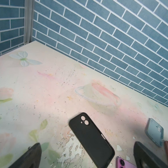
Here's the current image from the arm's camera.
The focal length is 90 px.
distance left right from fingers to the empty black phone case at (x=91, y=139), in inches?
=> Right by 0.6 in.
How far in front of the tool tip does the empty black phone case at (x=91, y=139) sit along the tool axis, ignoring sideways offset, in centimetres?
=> 13.1 cm.
